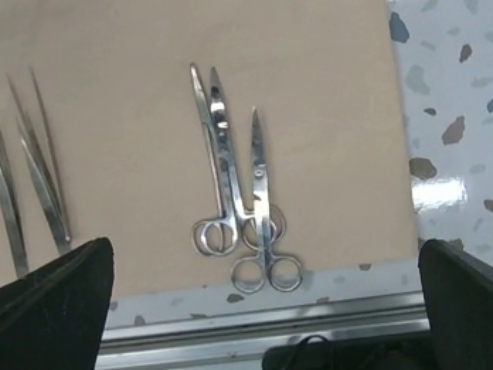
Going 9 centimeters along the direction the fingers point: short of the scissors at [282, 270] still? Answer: Yep.
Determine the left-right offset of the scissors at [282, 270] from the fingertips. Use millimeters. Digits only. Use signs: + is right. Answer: +10
